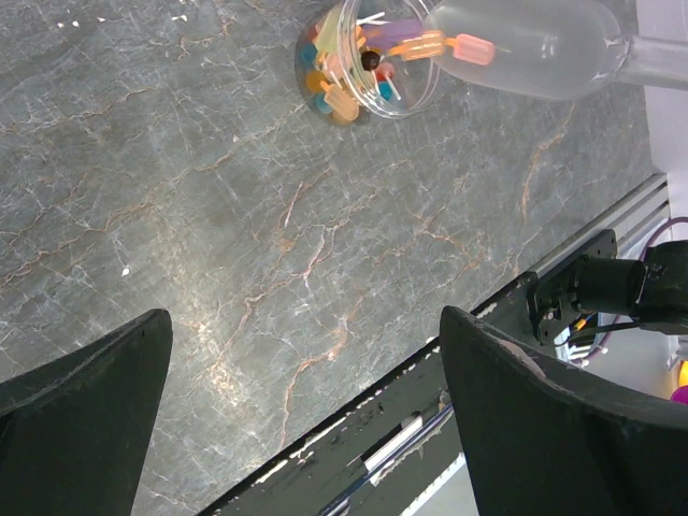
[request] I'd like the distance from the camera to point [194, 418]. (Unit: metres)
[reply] 0.281 m
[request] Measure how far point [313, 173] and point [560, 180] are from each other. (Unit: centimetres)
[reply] 34.2 cm
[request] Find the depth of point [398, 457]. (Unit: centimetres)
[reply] 39.5 cm
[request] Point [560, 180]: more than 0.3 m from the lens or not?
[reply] yes
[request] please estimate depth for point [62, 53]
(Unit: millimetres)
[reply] 226 mm
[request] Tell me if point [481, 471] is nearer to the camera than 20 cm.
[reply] yes
